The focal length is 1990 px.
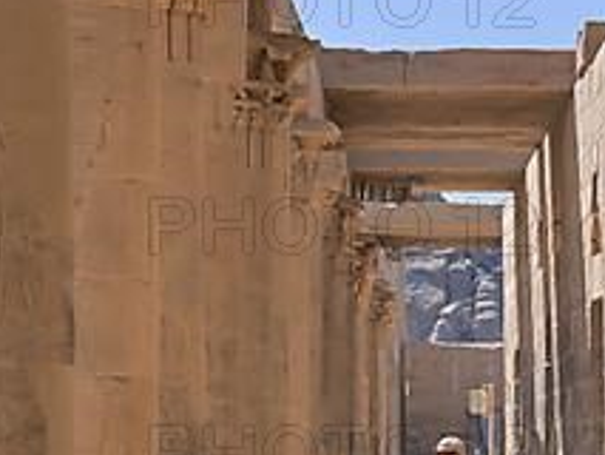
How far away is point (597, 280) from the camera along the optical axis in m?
19.7

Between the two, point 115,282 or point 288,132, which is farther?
point 288,132

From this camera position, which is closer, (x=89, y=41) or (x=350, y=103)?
(x=89, y=41)

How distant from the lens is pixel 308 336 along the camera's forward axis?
21.7 m

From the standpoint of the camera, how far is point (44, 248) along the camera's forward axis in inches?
294

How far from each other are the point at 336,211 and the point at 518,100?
192 inches

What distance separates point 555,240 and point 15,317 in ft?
57.3

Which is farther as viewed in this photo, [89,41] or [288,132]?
[288,132]

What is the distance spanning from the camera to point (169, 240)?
12165mm

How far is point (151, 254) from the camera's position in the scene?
998cm

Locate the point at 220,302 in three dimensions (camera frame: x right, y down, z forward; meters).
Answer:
(-0.63, 0.58, 15.28)

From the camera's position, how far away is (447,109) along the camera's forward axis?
24417mm

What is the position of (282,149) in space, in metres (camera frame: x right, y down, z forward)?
(-0.17, -0.67, 17.32)

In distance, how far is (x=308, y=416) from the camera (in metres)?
21.3

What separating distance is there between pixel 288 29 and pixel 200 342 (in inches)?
306

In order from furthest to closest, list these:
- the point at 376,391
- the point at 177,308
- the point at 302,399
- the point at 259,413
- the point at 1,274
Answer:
the point at 376,391 → the point at 302,399 → the point at 259,413 → the point at 177,308 → the point at 1,274

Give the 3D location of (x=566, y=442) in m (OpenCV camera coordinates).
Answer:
(3.10, 2.52, 23.21)

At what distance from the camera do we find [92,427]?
9.67 m

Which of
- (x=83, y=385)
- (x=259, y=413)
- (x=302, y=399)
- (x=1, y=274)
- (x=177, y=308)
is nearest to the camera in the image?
(x=1, y=274)

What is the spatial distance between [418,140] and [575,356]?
5.33 metres

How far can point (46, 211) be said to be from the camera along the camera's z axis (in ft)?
24.6

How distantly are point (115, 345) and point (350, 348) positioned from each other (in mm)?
20321

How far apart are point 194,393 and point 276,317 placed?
239 inches
